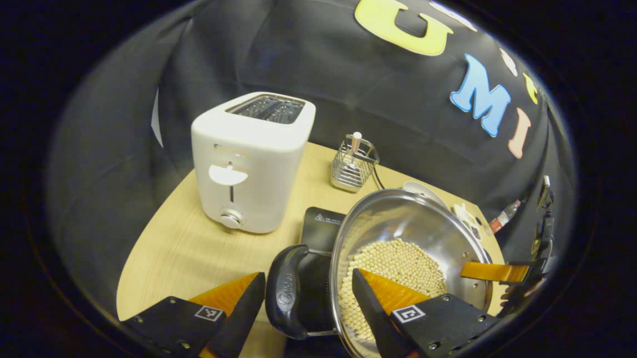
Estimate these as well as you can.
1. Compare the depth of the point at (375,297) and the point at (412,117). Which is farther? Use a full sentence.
Comparing how far the point at (375,297) and the point at (412,117) are from the camera, the farther is the point at (412,117).
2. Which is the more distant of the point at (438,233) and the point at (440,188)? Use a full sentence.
Of the point at (438,233) and the point at (440,188), the one farther from the camera is the point at (440,188).
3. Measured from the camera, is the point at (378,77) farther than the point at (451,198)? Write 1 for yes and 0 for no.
0
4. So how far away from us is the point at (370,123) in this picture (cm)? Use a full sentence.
Judging by eye, the point at (370,123) is 48.5cm from the camera.
